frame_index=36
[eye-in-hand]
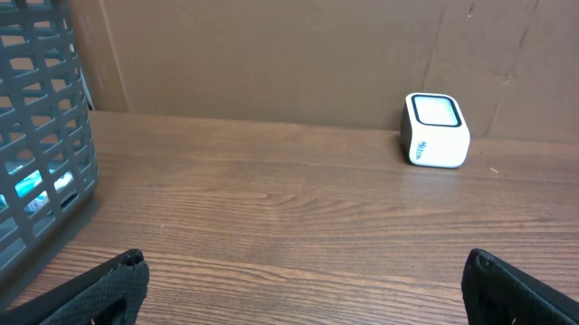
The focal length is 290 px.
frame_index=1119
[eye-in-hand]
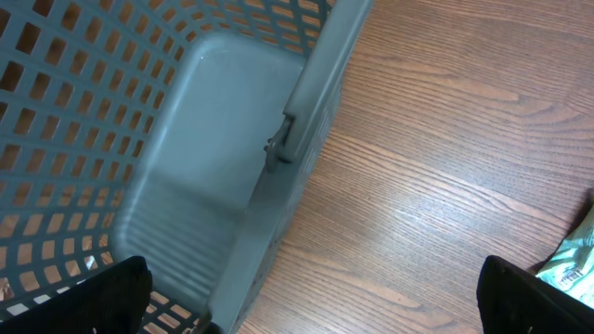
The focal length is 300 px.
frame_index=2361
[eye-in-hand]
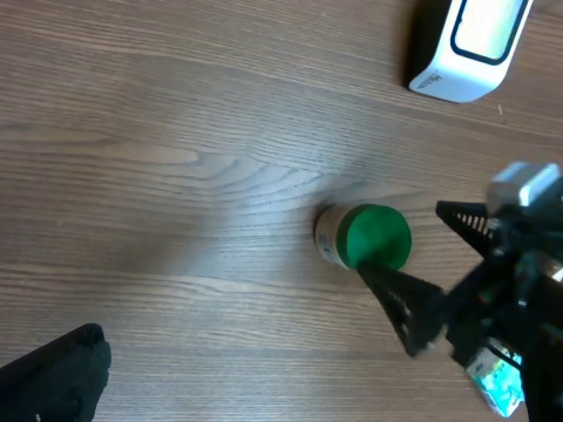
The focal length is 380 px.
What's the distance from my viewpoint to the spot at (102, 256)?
approximately 0.360 m
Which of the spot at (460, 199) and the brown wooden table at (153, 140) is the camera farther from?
the spot at (460, 199)
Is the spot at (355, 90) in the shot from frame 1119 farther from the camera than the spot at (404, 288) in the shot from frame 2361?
yes
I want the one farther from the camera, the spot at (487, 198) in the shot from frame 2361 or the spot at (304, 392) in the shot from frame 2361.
the spot at (304, 392) in the shot from frame 2361
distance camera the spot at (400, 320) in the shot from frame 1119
approximately 0.372 m
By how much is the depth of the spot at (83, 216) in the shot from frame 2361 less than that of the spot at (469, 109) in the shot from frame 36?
0.218 m
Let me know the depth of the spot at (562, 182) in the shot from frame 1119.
approximately 0.349 m
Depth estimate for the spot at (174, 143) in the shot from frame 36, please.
approximately 0.536 m
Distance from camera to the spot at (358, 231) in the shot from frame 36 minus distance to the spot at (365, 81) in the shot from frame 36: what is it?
approximately -0.226 m
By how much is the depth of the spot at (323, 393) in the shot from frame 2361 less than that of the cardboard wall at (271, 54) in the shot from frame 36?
0.160 m
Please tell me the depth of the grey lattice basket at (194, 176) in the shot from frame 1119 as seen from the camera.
approximately 0.417 m
